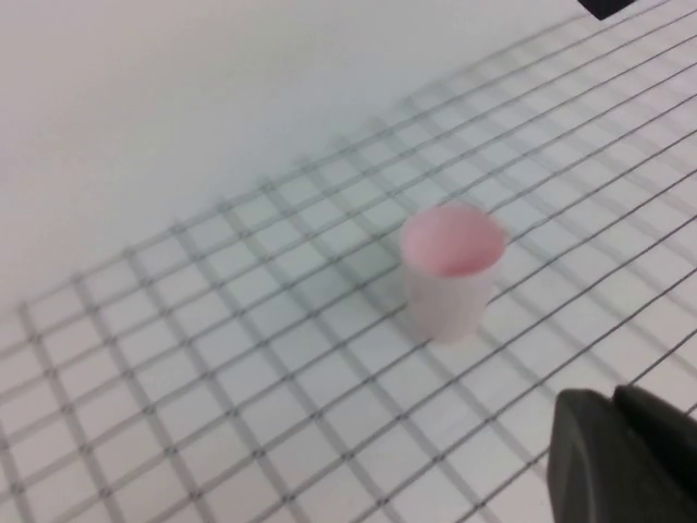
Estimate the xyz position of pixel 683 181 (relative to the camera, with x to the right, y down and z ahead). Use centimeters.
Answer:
(37.3, -10.4, 73.4)

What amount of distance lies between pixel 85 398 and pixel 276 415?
155 millimetres

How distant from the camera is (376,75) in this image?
645mm

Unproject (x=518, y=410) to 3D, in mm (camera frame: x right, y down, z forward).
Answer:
(137, 106, 523)

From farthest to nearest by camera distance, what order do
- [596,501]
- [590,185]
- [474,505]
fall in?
[590,185], [474,505], [596,501]

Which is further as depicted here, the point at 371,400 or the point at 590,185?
the point at 590,185

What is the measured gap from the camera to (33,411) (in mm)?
527

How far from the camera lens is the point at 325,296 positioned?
0.608m

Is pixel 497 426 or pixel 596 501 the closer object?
pixel 596 501

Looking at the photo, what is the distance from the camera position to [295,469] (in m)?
0.489

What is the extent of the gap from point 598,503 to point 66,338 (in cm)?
56.8

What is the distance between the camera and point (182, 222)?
0.619 meters

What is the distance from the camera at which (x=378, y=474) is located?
0.485m

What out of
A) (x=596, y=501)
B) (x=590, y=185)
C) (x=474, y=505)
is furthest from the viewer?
(x=590, y=185)

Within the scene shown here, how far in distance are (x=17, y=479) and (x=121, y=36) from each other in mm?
330

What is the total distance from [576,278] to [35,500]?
0.489 meters

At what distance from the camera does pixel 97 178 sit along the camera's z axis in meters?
0.539

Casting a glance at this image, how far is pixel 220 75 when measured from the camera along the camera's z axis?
544 mm

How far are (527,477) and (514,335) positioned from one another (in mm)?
134

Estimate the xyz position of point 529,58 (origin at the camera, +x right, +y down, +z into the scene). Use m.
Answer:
(0.220, -0.259, 0.791)

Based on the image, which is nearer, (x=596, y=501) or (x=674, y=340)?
(x=596, y=501)

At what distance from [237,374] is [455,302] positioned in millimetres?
189

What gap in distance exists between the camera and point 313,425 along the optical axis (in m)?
0.514
